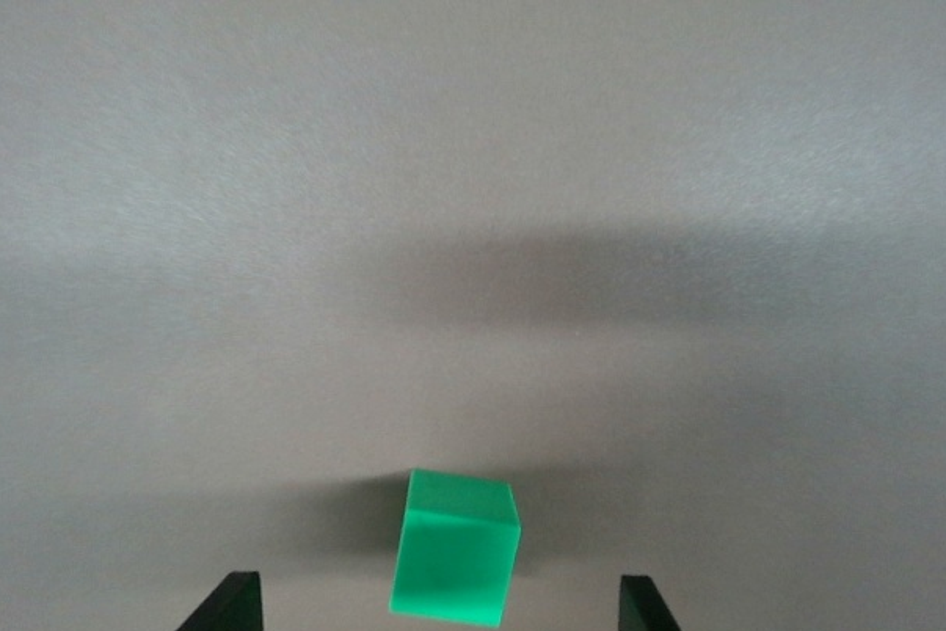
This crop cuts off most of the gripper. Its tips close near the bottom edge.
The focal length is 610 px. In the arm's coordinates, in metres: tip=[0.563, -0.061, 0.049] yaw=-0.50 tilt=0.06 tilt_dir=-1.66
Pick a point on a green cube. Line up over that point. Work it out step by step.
Green cube: at (455, 548)
Going straight down, the gripper lands at: (442, 607)
Error right in the picture ≈ 0.004 m
Error up in the picture ≈ 0.017 m
Picture right, in the arm's axes = (cos(yaw), sin(yaw)) = (cos(-0.50), sin(-0.50)) = (0.878, -0.479)
Picture up, in the arm's axes = (-sin(yaw), cos(yaw)) = (0.479, 0.878)
Move = error right × picture right + error up × picture up = 0.004 × (0.878, -0.479) + 0.017 × (0.479, 0.878) = (0.012, 0.013) m
New position = tip + move = (0.563, -0.061) + (0.012, 0.013) = (0.575, -0.048) m
Length of the move = √(0.012² + 0.013²) = 0.018 m
Lined up before moving (within 0.02 m)? 0.018 < 0.02, so yes
